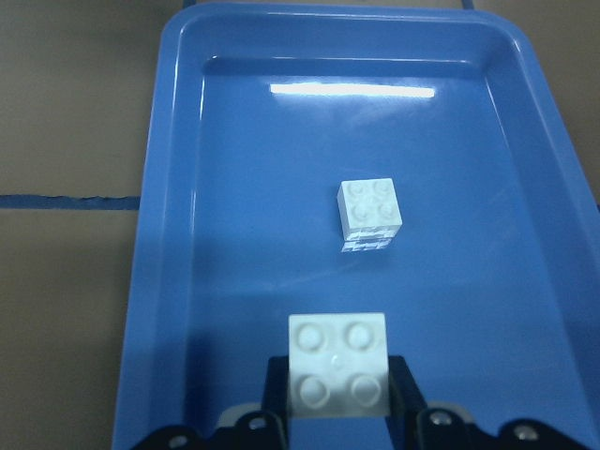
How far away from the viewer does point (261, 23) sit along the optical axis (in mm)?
313

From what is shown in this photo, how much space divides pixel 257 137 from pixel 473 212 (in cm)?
15.3

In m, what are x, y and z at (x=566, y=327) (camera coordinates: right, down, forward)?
(0.154, 0.059, 0.253)

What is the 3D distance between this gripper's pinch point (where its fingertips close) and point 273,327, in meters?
0.086

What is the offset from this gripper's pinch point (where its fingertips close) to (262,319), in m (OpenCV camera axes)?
(-0.035, -0.006, 0.083)

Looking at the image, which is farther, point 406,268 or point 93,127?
point 93,127

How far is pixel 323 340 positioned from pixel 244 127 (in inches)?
7.92

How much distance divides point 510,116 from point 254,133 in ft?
0.602

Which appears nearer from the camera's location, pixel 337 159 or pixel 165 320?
pixel 165 320

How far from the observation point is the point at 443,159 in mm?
301

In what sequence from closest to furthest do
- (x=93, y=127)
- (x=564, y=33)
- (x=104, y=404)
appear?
(x=104, y=404), (x=93, y=127), (x=564, y=33)

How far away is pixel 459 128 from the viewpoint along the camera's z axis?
315 millimetres

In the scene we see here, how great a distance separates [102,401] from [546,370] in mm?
239

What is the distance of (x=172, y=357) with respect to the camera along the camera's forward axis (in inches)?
8.73

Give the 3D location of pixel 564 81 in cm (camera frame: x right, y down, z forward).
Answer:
(21.0, -11.7, 34.7)

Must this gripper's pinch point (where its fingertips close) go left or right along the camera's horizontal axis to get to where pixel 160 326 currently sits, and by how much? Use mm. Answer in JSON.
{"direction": "left", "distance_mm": 82}

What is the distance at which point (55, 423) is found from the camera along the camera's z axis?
0.700ft

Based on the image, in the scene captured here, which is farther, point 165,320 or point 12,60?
point 12,60

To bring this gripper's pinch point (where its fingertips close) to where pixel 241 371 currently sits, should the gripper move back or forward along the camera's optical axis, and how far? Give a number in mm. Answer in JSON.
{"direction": "forward", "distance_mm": 70}

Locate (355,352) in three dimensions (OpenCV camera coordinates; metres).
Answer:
(0.016, 0.039, 0.134)

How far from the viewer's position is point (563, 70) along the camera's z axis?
1.156ft

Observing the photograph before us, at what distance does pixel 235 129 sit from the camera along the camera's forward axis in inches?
11.74

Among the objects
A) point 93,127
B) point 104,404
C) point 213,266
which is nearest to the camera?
point 104,404

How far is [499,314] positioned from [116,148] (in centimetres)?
26.0

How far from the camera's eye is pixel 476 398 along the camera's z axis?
0.766ft

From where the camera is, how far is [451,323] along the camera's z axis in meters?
0.251

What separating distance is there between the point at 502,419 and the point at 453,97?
0.222 meters
